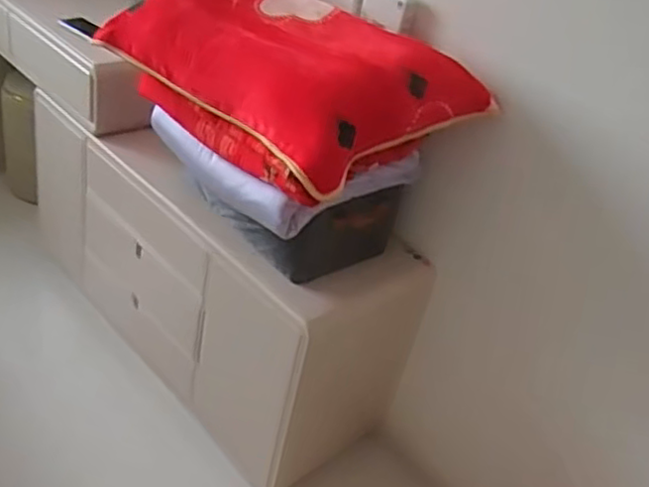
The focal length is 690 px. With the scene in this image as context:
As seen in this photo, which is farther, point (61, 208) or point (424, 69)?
point (61, 208)

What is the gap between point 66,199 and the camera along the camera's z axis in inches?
79.72

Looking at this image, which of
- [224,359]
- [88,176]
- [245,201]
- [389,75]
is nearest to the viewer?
[389,75]

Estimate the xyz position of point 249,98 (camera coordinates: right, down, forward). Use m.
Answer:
(-0.138, -0.265, 1.242)

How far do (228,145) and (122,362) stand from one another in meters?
0.89

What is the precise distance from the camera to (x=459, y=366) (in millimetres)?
1820

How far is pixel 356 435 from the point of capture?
6.078 ft

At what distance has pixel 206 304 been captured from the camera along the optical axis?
1.63 m

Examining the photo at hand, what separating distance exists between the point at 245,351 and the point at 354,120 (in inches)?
31.49

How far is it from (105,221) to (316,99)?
3.346 ft

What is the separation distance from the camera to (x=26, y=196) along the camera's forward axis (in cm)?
260.6

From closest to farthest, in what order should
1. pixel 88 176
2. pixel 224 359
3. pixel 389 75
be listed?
pixel 389 75, pixel 224 359, pixel 88 176

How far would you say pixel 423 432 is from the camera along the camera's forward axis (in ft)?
6.09

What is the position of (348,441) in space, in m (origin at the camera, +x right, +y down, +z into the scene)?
(0.063, 0.529, 1.857)

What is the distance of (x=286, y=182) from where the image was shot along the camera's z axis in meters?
1.22

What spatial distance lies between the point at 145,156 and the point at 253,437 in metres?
0.80

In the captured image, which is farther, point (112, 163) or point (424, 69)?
point (112, 163)

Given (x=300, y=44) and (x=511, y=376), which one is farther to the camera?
(x=511, y=376)

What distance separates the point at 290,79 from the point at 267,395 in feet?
3.04

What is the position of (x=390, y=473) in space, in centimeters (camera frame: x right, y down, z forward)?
(17.9, 62.3, 189.1)

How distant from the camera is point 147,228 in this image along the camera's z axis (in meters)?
1.78

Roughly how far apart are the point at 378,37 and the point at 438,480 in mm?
1183

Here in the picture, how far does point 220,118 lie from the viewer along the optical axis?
4.409 feet
